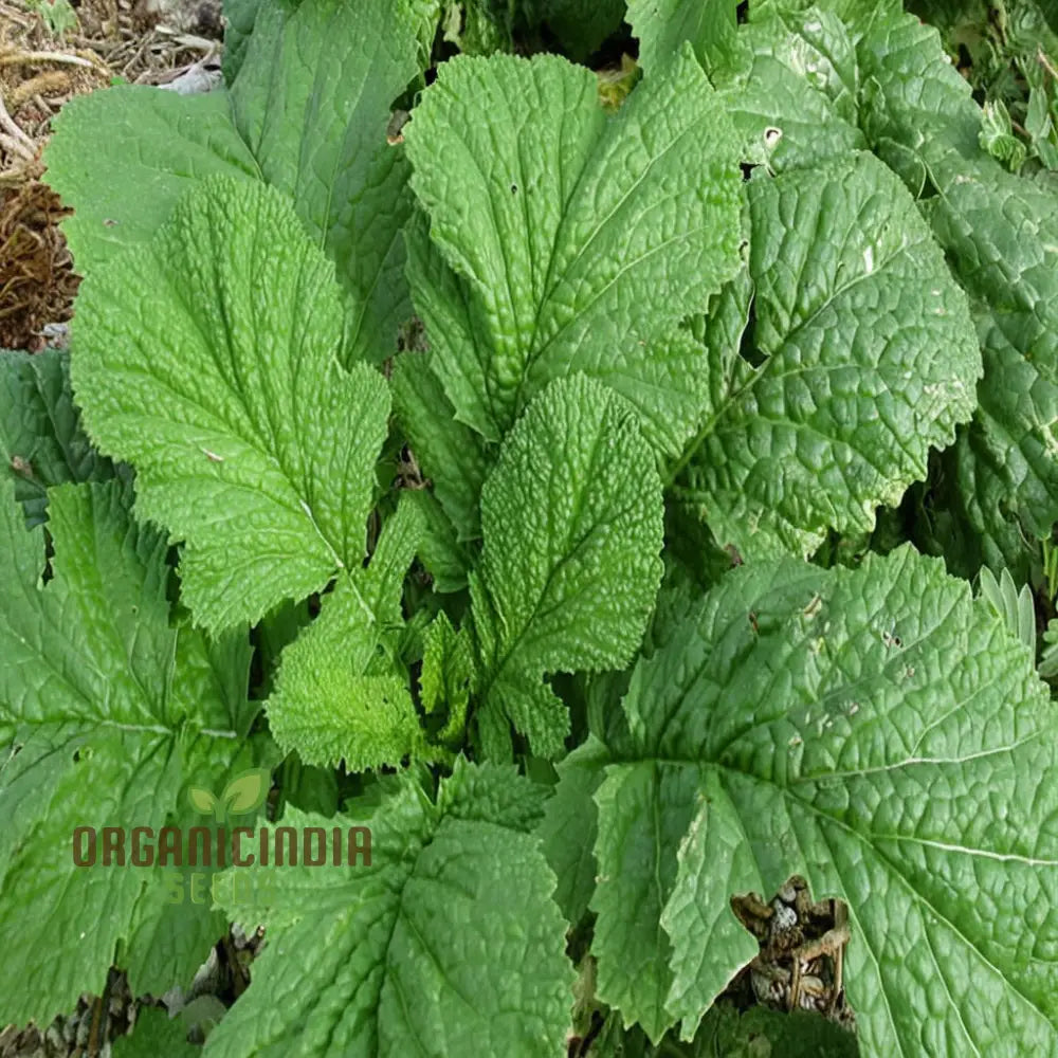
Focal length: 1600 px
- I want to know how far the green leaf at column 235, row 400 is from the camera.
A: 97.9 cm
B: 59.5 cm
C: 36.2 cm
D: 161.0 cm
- B
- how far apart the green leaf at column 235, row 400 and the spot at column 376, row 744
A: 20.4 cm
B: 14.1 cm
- B
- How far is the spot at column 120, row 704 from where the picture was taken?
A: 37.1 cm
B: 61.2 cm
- B
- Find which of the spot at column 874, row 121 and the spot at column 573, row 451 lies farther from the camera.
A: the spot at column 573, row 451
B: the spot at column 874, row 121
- B
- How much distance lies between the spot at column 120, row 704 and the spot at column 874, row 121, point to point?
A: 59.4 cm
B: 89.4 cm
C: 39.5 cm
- C
